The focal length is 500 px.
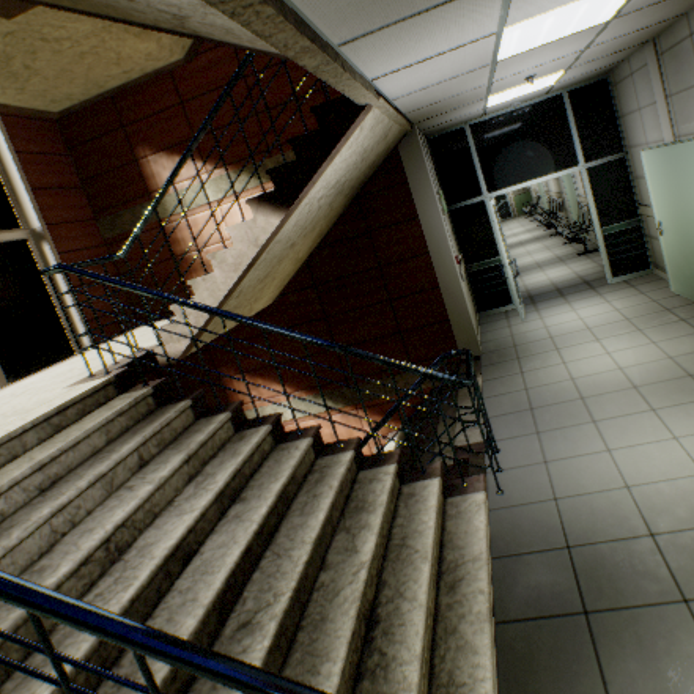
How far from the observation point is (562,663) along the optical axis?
2601 millimetres

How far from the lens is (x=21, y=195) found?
677cm

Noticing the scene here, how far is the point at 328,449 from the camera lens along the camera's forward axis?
163 inches

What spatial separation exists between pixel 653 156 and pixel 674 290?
6.21ft

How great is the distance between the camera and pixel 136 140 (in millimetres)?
7281

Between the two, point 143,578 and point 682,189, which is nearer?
point 143,578

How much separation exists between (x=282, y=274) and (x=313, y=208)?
1494mm

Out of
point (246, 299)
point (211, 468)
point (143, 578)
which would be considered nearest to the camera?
point (143, 578)

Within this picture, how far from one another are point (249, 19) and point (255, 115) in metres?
5.38

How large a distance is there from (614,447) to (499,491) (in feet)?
3.31

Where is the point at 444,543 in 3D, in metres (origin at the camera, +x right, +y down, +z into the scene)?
(0.65, 1.27, 3.44)

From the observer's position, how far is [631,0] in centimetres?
341

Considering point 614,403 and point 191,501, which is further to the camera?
point 614,403

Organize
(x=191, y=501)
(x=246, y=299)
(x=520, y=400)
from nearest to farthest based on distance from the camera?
(x=191, y=501) < (x=520, y=400) < (x=246, y=299)

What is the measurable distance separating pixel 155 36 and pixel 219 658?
258 inches

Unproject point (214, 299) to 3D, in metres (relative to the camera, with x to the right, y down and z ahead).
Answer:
(-1.21, -0.46, 4.76)

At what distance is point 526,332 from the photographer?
7281mm

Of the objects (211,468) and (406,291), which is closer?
(211,468)

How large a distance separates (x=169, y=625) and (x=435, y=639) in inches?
52.0

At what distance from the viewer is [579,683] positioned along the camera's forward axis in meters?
2.48

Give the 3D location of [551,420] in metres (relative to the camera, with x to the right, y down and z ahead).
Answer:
(1.94, 0.68, 4.74)

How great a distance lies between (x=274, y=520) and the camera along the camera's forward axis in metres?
3.30

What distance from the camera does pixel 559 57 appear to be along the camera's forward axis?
15.6 ft
